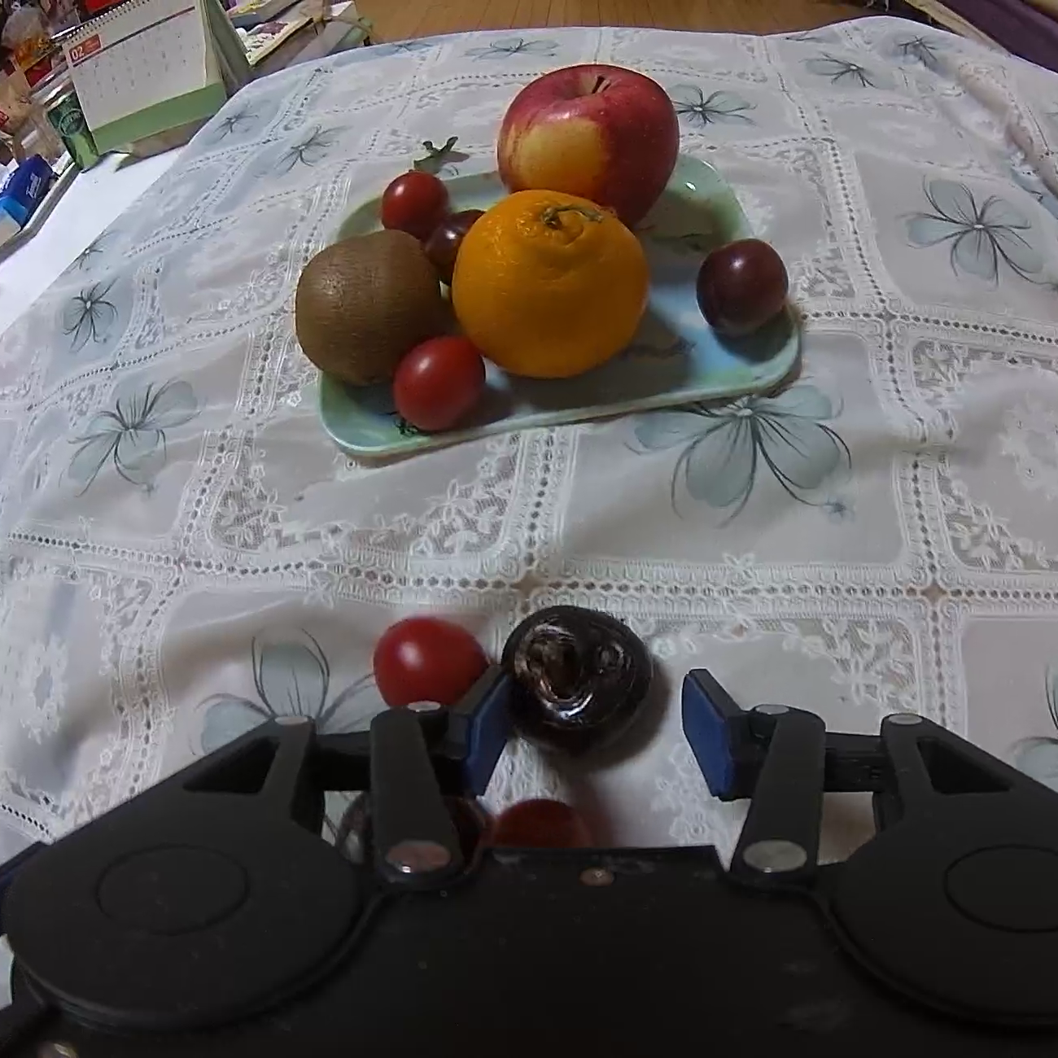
nearer the camera? the cherry tomato at <426, 660> or the kiwi at <365, 305>
the cherry tomato
Find which of the pale green tray at <757, 371> and the dark cherry at <576, 679> lies farther from the camera.
the pale green tray
Am I right that the dark cherry at <576, 679> is wider than 9 centimetres?
nope
Could you estimate how far the apple at <589, 137> is from the camera?
18.9 centimetres
